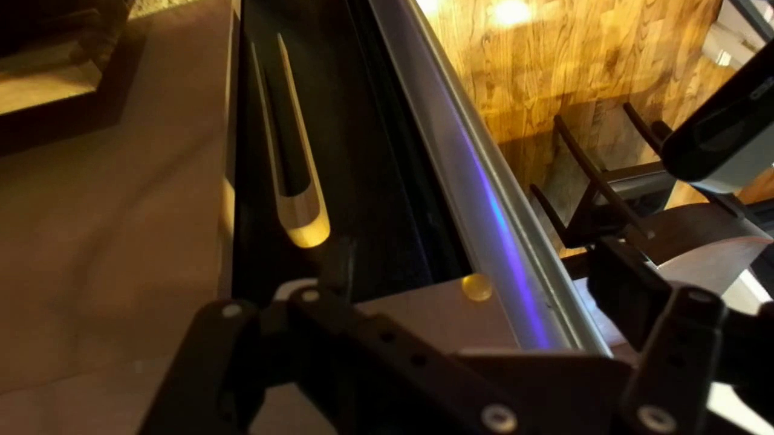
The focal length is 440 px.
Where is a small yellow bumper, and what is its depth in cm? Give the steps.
Location: (476, 287)
Endpoints: (461, 287), (492, 287)
Size in pixels = 492 − 461 = 31 px
Actual size ≈ 1.2 cm
Distance from the camera = focal length × actual size / size in pixels = 440 × 1.2 / 31 = 17.0 cm
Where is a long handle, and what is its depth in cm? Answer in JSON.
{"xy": [308, 223], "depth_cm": 24.5}
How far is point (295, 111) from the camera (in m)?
0.309
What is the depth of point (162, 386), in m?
0.084
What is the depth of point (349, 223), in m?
0.266
